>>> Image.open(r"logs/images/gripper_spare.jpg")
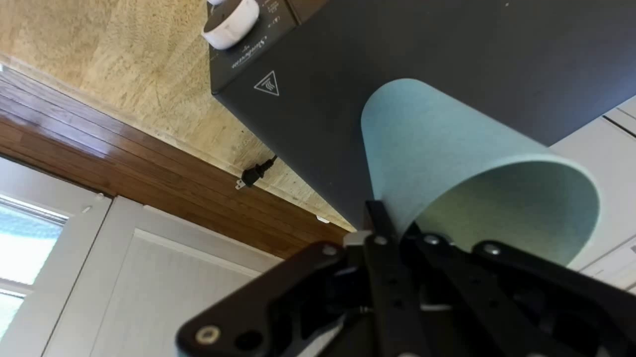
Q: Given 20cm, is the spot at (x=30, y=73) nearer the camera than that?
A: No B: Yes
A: A
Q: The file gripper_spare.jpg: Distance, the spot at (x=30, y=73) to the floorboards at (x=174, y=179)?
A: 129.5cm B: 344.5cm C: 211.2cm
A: A
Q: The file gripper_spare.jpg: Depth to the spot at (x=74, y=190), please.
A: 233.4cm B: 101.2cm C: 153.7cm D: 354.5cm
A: C
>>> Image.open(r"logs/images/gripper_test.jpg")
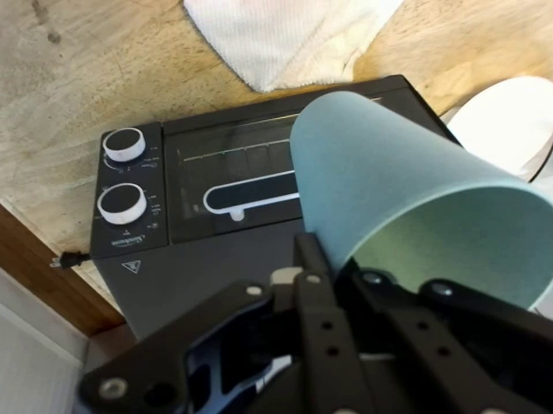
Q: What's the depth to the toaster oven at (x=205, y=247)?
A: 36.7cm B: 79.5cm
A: A
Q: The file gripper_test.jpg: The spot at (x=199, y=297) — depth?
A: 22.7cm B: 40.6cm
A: B
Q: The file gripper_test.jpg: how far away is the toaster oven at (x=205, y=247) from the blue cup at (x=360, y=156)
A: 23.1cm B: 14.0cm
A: A
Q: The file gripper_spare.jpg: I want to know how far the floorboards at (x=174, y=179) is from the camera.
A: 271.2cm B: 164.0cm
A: B
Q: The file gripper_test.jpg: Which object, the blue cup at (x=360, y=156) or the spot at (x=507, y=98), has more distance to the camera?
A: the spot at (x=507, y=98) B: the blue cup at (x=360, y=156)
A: A
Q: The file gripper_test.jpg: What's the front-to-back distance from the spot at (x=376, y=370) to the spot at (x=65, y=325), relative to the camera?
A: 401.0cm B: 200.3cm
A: B
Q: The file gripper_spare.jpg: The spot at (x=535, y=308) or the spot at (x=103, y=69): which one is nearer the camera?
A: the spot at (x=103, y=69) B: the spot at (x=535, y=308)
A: B
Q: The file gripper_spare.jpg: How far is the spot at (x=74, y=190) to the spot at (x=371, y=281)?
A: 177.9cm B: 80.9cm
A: A
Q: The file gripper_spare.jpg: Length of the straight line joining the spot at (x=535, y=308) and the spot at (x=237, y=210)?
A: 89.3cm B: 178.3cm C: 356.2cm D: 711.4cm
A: B
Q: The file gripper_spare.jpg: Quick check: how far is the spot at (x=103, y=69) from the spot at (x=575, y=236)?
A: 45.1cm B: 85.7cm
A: A
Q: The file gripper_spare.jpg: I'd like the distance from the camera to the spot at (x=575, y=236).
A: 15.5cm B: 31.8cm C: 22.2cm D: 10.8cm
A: A
